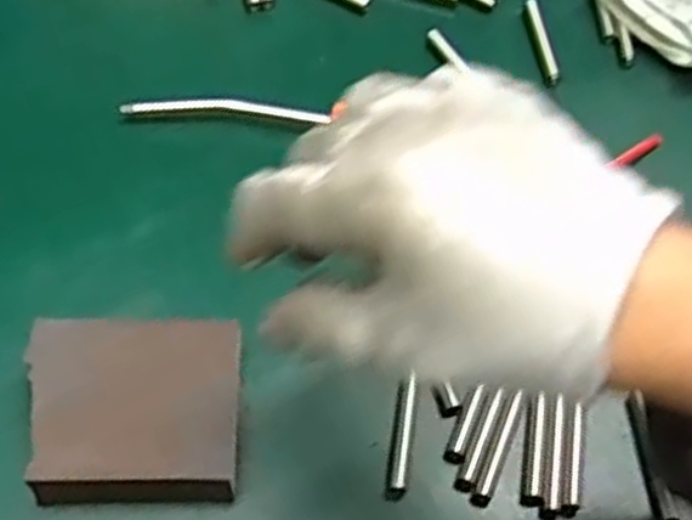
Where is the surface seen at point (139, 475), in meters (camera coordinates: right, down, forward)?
(-0.078, 0.081, 0.355)

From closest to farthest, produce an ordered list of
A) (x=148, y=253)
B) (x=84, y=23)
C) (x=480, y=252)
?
(x=480, y=252)
(x=148, y=253)
(x=84, y=23)

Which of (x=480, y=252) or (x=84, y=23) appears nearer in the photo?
(x=480, y=252)

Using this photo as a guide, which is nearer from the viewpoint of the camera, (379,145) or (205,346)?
(379,145)

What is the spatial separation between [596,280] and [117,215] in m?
0.276

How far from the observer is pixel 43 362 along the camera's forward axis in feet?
1.220

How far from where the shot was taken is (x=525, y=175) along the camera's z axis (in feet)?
0.807

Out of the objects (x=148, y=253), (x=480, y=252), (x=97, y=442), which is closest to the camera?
(x=480, y=252)

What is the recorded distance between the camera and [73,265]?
428mm

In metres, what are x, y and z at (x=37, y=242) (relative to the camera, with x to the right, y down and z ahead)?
(-0.139, -0.007, 0.435)

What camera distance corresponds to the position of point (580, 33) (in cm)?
53.4

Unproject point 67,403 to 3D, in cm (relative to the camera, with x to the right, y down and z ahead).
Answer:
(-10.6, 5.5, 36.4)

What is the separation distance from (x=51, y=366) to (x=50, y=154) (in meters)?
0.128

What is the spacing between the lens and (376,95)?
277 millimetres

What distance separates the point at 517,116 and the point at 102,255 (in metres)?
0.231

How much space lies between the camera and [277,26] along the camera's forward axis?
1.700 ft

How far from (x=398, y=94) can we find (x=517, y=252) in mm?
70

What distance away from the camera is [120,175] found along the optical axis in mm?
453

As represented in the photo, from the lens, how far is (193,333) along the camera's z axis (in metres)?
0.377

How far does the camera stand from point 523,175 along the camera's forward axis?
0.246 meters

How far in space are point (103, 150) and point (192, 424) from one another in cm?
16.2

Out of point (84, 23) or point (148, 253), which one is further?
point (84, 23)

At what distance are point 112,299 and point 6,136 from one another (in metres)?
0.106
